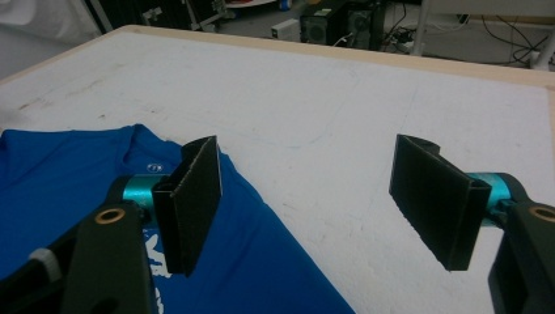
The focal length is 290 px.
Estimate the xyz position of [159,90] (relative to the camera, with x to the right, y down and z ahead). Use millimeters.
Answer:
(-176, -98, 424)

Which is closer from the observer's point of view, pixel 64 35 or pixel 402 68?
pixel 402 68

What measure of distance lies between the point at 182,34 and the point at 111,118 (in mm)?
301

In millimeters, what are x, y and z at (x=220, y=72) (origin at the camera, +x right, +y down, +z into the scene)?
(-87, -130, 440)

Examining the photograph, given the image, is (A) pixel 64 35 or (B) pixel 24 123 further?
(A) pixel 64 35

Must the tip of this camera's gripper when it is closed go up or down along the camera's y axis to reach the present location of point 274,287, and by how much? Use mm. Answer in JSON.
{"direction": "down", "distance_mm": 80}

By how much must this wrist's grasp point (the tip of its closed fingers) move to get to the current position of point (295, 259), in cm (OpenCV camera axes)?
(0.4, 6.6, 8.8)

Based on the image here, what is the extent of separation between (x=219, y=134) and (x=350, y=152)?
0.147 metres

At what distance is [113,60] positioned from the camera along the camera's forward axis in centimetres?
53.8

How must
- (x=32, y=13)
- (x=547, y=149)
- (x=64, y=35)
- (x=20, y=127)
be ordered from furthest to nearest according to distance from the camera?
1. (x=64, y=35)
2. (x=32, y=13)
3. (x=20, y=127)
4. (x=547, y=149)

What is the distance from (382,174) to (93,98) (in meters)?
0.430

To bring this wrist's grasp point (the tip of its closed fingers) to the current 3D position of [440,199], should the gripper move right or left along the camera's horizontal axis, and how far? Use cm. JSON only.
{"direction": "right", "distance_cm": 3.7}

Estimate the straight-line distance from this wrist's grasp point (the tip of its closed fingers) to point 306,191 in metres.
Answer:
0.140

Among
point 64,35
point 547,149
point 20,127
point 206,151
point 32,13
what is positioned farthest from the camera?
point 64,35

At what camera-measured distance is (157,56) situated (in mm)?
523

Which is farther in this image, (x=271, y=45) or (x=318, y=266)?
(x=271, y=45)

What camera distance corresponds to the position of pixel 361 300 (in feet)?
0.591

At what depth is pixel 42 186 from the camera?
11.60 inches

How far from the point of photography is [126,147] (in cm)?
31.9

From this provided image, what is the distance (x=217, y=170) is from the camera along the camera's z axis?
0.357 ft

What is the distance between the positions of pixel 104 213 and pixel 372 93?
331mm

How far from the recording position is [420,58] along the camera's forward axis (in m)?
0.392

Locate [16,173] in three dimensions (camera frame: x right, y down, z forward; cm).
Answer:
(-28.5, 1.8, 30.9)

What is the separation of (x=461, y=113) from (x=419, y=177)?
0.262 m

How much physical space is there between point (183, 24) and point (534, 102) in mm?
2108

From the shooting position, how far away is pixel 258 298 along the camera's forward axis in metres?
0.184

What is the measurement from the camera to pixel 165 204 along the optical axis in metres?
0.071
